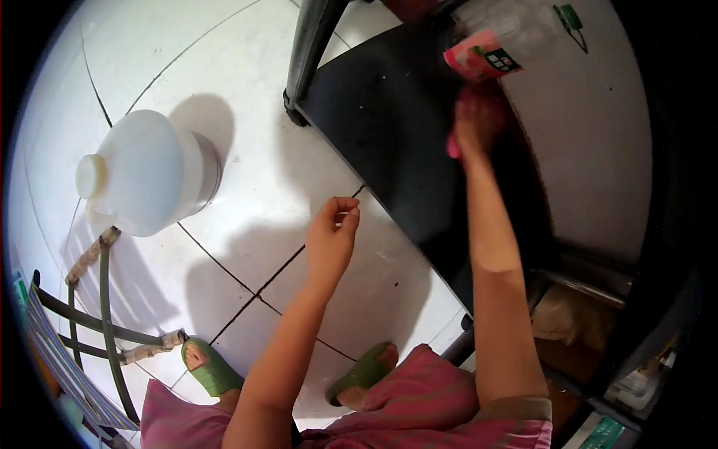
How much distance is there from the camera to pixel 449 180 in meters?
0.405

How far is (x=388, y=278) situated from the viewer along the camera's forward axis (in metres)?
0.536

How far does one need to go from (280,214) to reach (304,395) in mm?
1120

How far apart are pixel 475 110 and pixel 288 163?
14.58 inches

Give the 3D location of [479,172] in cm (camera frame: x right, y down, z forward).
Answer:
(19.7, -8.2, 33.8)

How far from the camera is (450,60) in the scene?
31.8 cm

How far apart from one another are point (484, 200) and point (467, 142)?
10.9 cm

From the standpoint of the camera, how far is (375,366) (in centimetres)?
51.4

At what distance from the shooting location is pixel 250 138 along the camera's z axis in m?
0.373

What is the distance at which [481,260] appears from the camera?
316 millimetres

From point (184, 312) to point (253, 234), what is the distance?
26.0 cm

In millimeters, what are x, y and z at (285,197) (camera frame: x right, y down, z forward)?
(-140, -45, 415)

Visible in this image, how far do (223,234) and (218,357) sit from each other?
1.027ft

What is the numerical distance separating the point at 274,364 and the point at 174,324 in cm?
35.5

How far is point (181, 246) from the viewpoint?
0.352 m

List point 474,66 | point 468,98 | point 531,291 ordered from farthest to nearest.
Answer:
point 531,291
point 468,98
point 474,66

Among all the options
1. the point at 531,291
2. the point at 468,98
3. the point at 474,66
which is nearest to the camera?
the point at 474,66

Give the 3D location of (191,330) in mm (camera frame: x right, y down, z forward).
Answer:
(-389, 250, 382)

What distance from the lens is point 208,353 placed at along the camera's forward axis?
383 mm

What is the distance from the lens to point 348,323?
550 millimetres

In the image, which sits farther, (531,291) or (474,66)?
(531,291)

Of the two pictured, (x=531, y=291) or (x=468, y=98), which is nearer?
(x=468, y=98)
